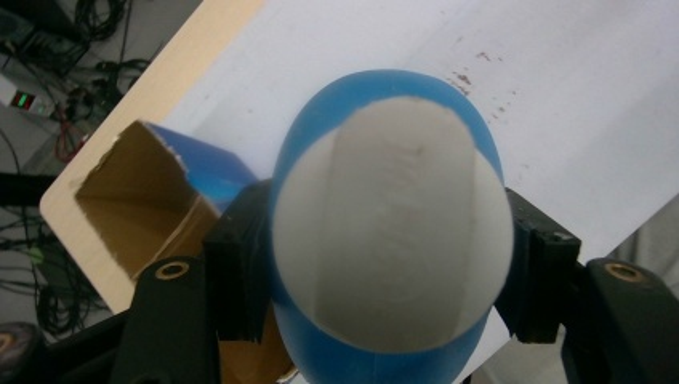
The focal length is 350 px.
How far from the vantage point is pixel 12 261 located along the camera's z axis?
54.45 inches

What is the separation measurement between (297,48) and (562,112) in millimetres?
319

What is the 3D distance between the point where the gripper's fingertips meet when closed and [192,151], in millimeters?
275

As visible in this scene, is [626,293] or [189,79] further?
[189,79]

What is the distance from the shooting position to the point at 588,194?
14.39 inches

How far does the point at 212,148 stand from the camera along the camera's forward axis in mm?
392

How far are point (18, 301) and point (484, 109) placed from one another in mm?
1834

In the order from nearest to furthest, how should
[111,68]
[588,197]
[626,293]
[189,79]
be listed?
[626,293] < [588,197] < [189,79] < [111,68]

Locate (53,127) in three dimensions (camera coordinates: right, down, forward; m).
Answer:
(-1.121, -0.256, 1.349)

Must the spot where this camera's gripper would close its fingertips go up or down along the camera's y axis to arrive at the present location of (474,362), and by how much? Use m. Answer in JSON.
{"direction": "down", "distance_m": 0.182}

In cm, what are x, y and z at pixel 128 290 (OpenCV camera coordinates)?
(-31.1, 14.5, 50.9)

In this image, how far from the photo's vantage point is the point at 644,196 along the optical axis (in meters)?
0.354

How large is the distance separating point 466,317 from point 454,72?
384 mm

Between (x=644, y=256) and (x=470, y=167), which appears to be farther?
(x=644, y=256)

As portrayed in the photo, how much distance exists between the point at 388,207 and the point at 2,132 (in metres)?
1.930

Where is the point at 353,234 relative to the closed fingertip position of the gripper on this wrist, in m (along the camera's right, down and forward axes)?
(-0.007, 0.001, -0.047)

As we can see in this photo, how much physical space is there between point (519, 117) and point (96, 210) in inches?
17.36

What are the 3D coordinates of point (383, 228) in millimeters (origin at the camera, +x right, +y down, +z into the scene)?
(8, 7, 65)

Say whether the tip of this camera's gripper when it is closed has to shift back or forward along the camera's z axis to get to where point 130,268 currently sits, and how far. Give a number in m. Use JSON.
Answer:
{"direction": "forward", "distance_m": 0.186}

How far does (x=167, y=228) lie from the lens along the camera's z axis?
15.24 inches

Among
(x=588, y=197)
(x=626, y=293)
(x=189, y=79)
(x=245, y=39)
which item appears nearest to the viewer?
(x=626, y=293)

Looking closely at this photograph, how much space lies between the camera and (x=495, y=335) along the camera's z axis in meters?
0.380

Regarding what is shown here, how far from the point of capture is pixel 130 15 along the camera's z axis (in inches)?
51.13

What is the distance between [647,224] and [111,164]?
0.654 meters

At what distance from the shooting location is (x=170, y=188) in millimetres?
405

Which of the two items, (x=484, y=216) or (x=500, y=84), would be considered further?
(x=500, y=84)

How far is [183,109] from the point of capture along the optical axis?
47.7 cm
